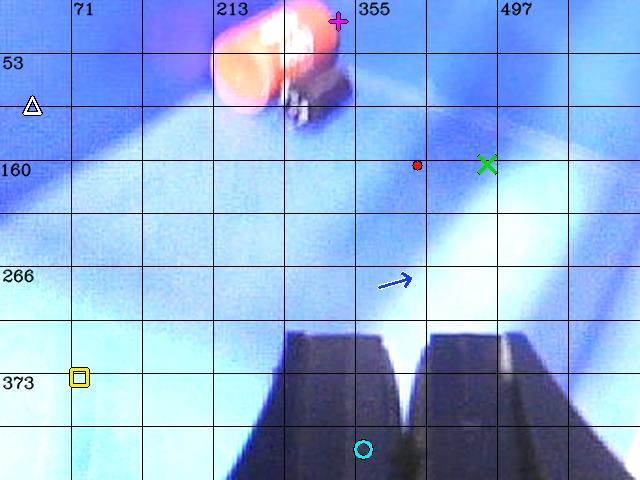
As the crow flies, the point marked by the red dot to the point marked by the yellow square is 34.5 centimeters.
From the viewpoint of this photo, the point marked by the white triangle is 44.6 centimeters away.
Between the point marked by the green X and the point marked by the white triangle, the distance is 24.8 centimeters.
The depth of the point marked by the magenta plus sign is 59.6 centimeters.
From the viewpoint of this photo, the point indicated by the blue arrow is 45.6 centimeters away.
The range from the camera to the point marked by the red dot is 52.9 centimeters.
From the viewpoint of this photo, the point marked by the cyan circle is 8.9 centimeters away.
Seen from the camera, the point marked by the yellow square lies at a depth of 20.8 centimeters.
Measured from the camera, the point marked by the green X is 53.5 centimeters away.
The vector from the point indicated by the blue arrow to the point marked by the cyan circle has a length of 36.9 centimeters.
